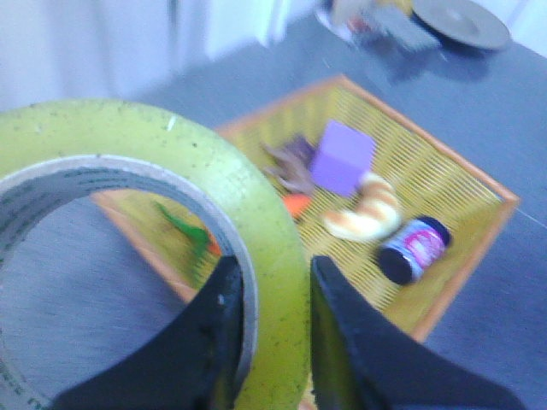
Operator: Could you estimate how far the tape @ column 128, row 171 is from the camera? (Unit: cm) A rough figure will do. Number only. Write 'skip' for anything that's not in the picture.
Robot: 10
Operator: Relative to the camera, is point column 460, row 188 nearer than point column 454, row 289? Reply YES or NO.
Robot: NO.
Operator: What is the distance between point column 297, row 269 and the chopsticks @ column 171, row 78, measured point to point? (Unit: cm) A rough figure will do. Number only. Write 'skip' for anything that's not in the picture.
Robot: skip
